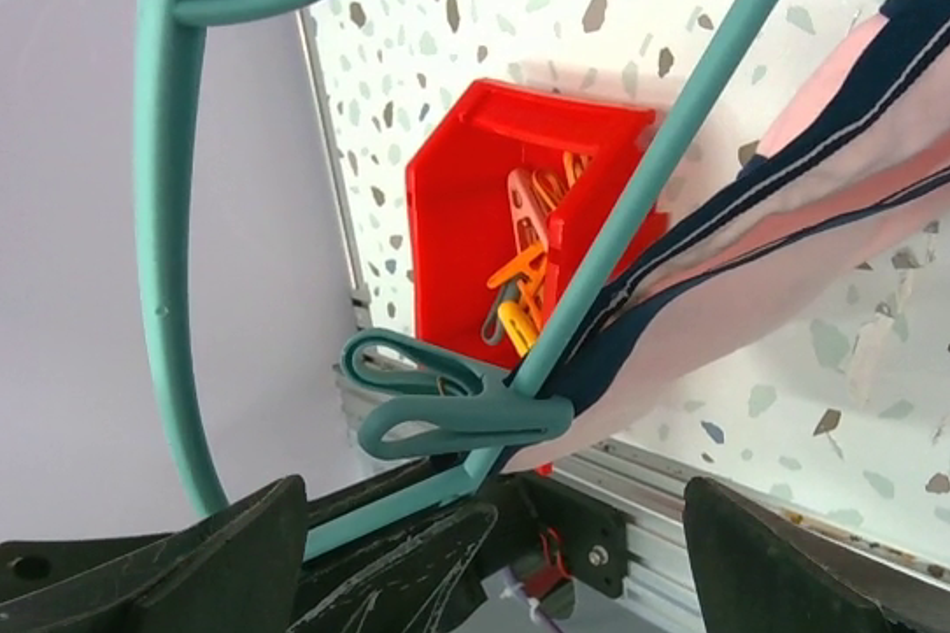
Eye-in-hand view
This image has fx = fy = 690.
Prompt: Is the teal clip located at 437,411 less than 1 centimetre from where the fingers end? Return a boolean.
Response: false

